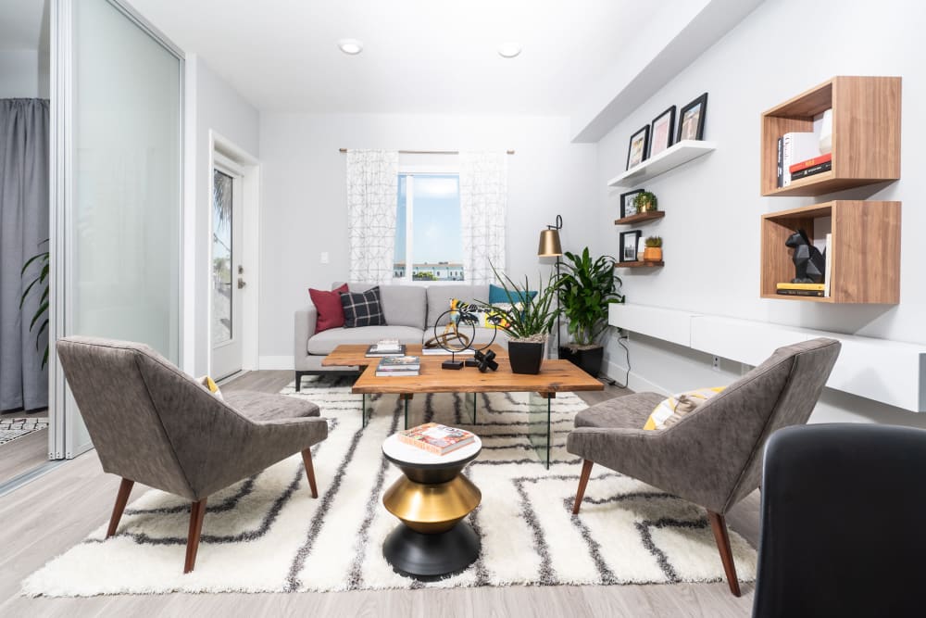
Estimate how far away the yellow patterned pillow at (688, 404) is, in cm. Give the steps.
Edges: (648, 430), (713, 387)
Physical size ≈ 27.1 cm
Size in pixels = √((713 - 648)² + (430 - 387)²) = 78 px
Focal length ≈ 450 px
Depth = focal length × physical size / size in pixels = 450 × 27.1 / 78 = 156.3 cm
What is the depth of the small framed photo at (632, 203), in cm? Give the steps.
Edges: (632, 190), (631, 215)
Physical size ≈ 22.0 cm
Size in pixels = √((632 - 631)² + (215 - 190)²) = 25 px
Depth = focal length × physical size / size in pixels = 450 × 22.0 / 25 = 396.0 cm
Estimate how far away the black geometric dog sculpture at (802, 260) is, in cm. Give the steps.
Edges: (801, 229), (811, 283)
Physical size ≈ 22.6 cm
Size in pixels = √((811 - 801)² + (283 - 229)²) = 55 px
Depth = focal length × physical size / size in pixels = 450 × 22.6 / 55 = 184.9 cm
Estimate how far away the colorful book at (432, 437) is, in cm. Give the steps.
Edges: (398, 433), (475, 440)
Physical size ≈ 25.8 cm
Size in pixels = √((475 - 398)² + (440 - 433)²) = 77 px
Depth = focal length × physical size / size in pixels = 450 × 25.8 / 77 = 150.8 cm
